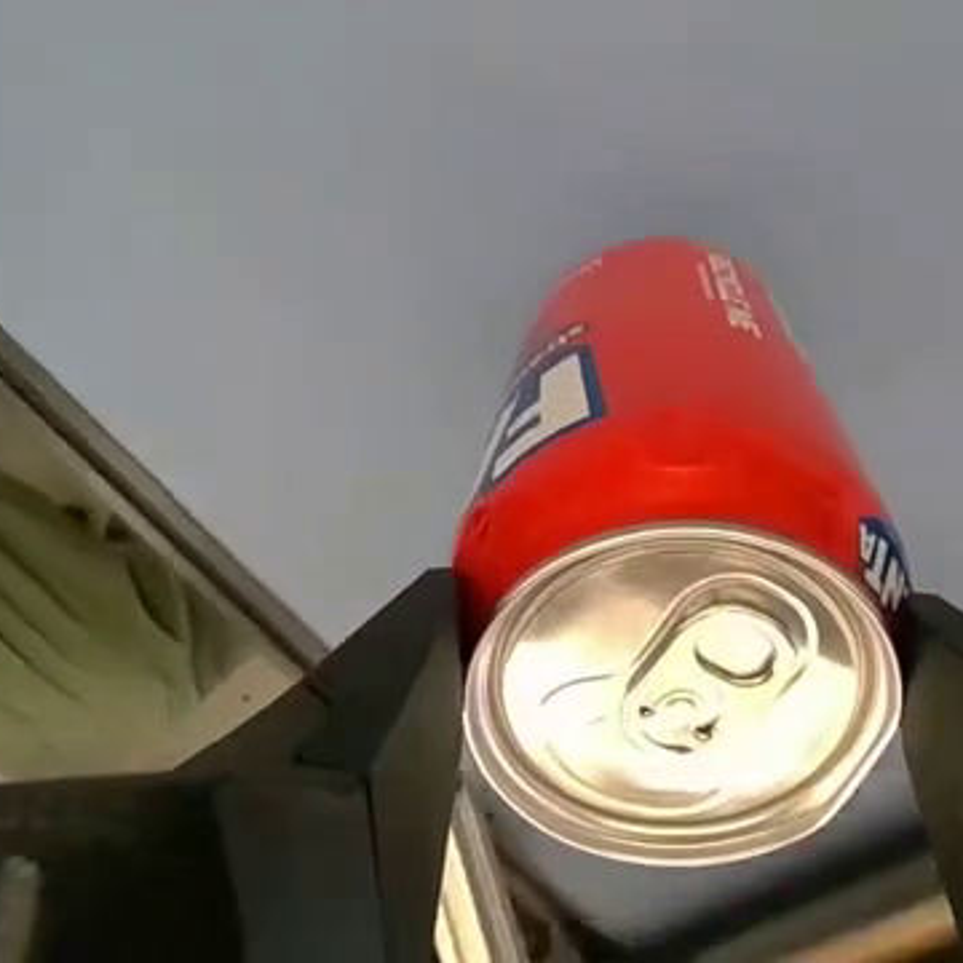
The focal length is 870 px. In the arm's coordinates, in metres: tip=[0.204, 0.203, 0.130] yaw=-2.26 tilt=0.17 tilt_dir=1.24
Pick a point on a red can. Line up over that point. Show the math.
Red can: pixel (667, 536)
Spot straight below the gripper: (691, 630)
Error right in the picture ≈ -0.001 m
Error up in the picture ≈ 0.022 m
Picture right, in the arm's axes = (cos(yaw), sin(yaw)) = (cos(-2.26), sin(-2.26)) = (-0.636, -0.772)
Picture up, in the arm's axes = (-sin(yaw), cos(yaw)) = (0.772, -0.636)
Move = error right × picture right + error up × picture up = -0.001 × (-0.636, -0.772) + 0.022 × (0.772, -0.636) = (0.018, -0.013) m
Goal = tip + move = (0.204, 0.203) + (0.018, -0.013) = (0.222, 0.190) m
Length of the move = √(0.018² + (-0.013)²) = 0.022 m
Lined up to begin with (within 0.02 m)? 0.022 ≥ 0.02, so no
